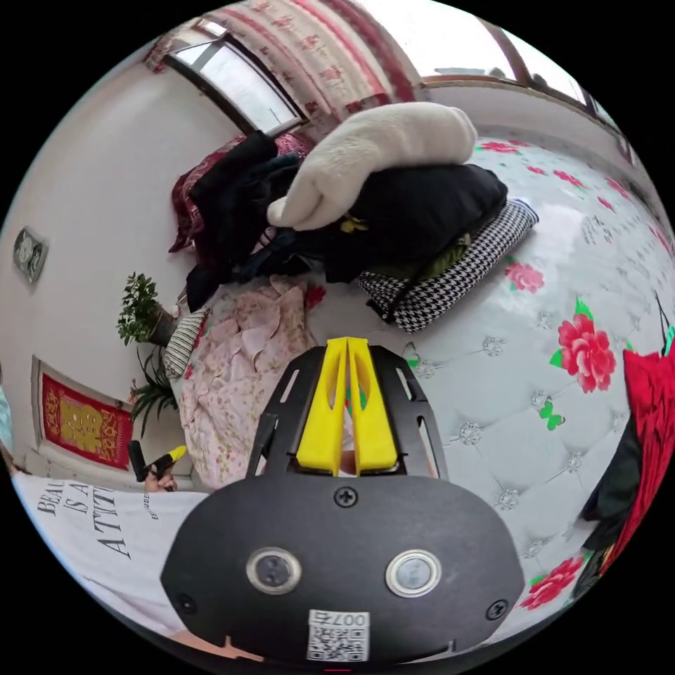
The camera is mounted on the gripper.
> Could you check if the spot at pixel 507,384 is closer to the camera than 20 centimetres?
No
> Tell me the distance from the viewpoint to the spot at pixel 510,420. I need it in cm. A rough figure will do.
23 centimetres
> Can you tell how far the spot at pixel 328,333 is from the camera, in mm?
479 millimetres
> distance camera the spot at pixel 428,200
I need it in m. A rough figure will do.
0.20 metres
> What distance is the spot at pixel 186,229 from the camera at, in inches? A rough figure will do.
43 inches
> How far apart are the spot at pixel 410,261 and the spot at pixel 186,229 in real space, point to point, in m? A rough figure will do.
1.66 metres
